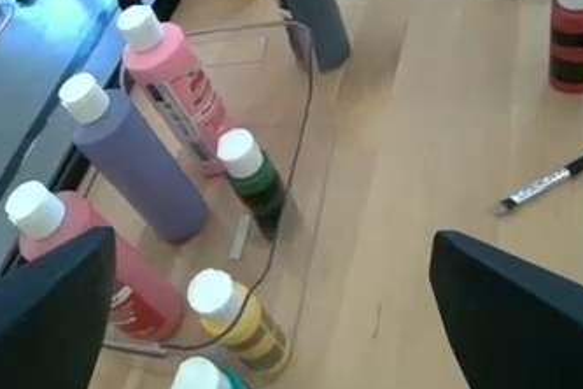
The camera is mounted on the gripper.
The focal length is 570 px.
Prompt: For a person facing the camera, which one is on their right, the pink paint bottle at pixel [161, 60] or the small green bottle at pixel [251, 169]?
Response: The pink paint bottle

Prompt: Which of the small green bottle at pixel [251, 169] or the pink paint bottle at pixel [161, 60] would a wiper moving upward from the image's bottom border reach sooner?
Response: The small green bottle

Prompt: Suppose the image is rotated 180 degrees. Which of the pink paint bottle at pixel [161, 60] or the small green bottle at pixel [251, 169] would end up nearer the bottom edge?
Response: The pink paint bottle

Prompt: If the small green bottle at pixel [251, 169] were pushed sideways until it fit snugly against the pink paint bottle at pixel [161, 60], which way would it travel in the photo, left or right?
Response: Left

